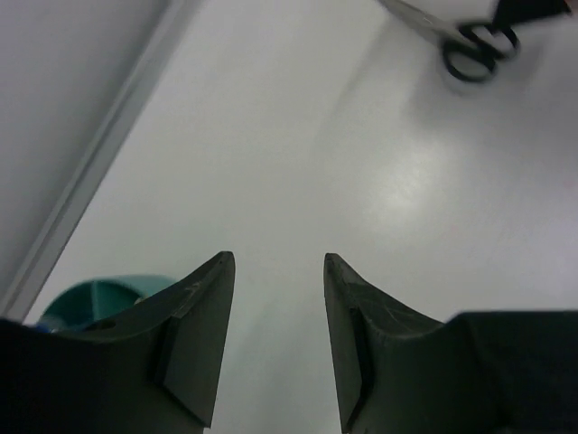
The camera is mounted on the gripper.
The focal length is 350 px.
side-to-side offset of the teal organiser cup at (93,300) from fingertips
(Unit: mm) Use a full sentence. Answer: Compared with the fingertips, the teal organiser cup at (93,300) sits off to the side by 162 mm left.
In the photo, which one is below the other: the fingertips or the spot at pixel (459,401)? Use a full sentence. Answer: The spot at pixel (459,401) appears below the fingertips in the photo.
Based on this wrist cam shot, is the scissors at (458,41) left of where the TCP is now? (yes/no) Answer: No
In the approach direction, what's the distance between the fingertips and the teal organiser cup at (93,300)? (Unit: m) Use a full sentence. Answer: Counting only the direction the gripper points, the teal organiser cup at (93,300) is ahead of the jaw tips by 0.055 m.
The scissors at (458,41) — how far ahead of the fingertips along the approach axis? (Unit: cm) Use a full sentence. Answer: The approach-axis offset between the TCP and the scissors at (458,41) is 27.9 cm.
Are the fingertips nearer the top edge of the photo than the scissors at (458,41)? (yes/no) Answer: No.
